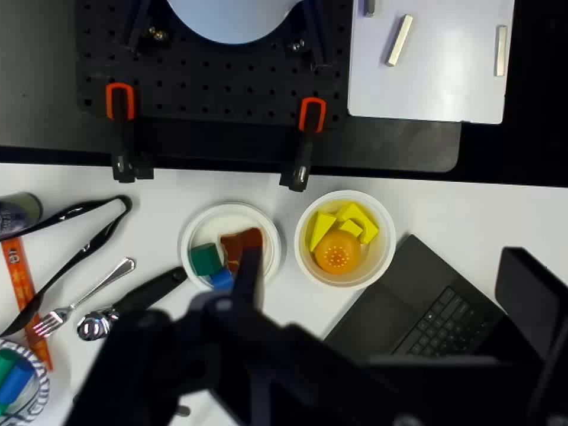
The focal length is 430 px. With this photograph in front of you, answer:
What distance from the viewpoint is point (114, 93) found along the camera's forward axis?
57.1 cm

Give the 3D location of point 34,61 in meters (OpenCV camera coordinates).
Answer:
(-0.345, -0.210, 0.612)

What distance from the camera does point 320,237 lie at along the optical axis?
64.5 cm

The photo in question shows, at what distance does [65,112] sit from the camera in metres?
0.62

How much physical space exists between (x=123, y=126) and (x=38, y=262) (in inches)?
9.95

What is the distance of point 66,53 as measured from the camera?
2.013ft

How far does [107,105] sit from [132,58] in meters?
0.09

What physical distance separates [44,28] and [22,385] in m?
0.51

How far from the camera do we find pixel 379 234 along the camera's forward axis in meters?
0.65

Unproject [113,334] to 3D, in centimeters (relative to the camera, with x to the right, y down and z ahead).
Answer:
(-4.0, 2.9, 10.3)

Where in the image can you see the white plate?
(229,220)

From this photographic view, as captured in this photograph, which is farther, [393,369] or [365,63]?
[365,63]

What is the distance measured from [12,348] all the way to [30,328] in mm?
34

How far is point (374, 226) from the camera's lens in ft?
2.13

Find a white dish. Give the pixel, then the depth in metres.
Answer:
(389, 251), 0.640 metres

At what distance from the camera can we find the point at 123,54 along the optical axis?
60.7 centimetres

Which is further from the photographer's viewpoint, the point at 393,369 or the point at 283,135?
the point at 283,135

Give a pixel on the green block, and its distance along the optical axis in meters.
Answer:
(205, 260), 0.651 meters

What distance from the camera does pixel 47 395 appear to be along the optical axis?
0.67m

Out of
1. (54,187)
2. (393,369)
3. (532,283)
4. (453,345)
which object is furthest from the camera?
(453,345)
